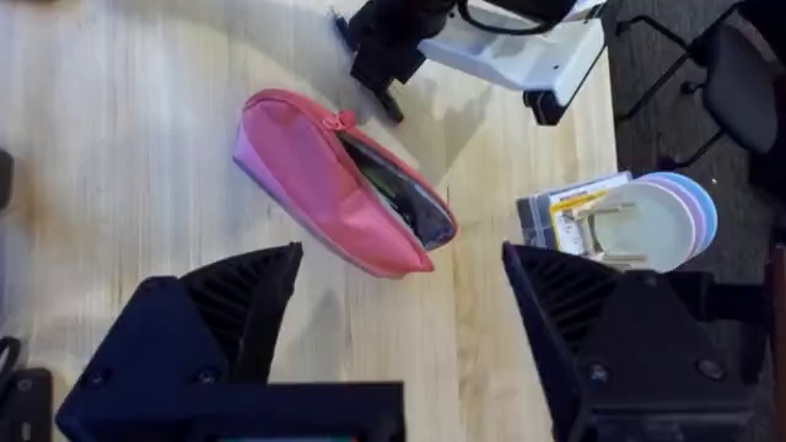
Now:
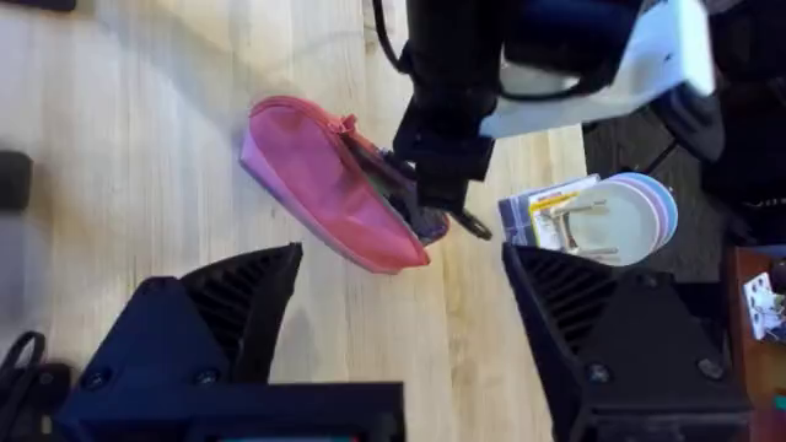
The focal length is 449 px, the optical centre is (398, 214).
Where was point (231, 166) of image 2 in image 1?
[225, 163]
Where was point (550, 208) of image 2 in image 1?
[574, 209]
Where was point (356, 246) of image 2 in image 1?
[356, 249]
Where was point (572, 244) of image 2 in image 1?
[597, 249]
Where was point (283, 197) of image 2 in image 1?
[278, 196]
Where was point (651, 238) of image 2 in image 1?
[686, 245]
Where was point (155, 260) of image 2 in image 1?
[142, 262]
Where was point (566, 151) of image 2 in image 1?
[595, 146]
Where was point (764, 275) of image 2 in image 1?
out of view
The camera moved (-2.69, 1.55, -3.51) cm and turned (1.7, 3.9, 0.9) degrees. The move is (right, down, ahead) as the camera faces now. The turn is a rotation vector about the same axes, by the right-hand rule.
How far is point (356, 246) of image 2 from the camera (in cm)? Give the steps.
Match in image 1: (356, 249)
Lens distortion: small
Without the rotation = (356, 249) rotated by (-1.7, -3.9, -0.9) degrees = (325, 264)
Parallax in x = 325 − 356 = -31 px
Pixels from centre = 325 − 398 = -73 px
Depth = (focal length × move right − pixels from centre × move ahead) ÷ parallax = (449 × (-2.69) − (-73) × (-3.51)) ÷ (-31) = (-1207.81 − 256.23) ÷ (-31) = -1464.04 ÷ (-31) = 47.2 cm
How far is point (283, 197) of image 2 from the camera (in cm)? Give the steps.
Match in image 1: (278, 196)
Lens distortion: small
Without the rotation = (278, 196) rotated by (-1.7, -3.9, -0.9) degrees = (245, 211)
Parallax in x = 245 − 283 = -38 px
Pixels from centre = 245 − 398 = -153 px
Depth = (focal length × move right − pixels from centre × move ahead) ÷ parallax = (449 × (-2.69) − (-153) × (-3.51)) ÷ (-38) = (-1207.81 − 537.03) ÷ (-38) = -1744.84 ÷ (-38) = 45.9 cm
